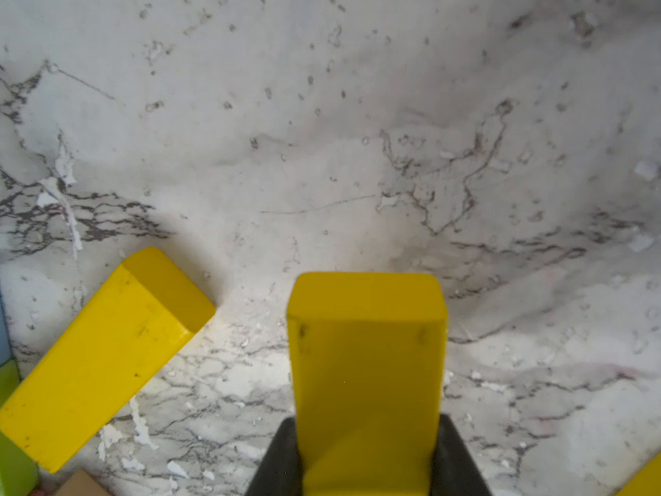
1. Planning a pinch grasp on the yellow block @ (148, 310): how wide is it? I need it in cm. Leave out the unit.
2.9
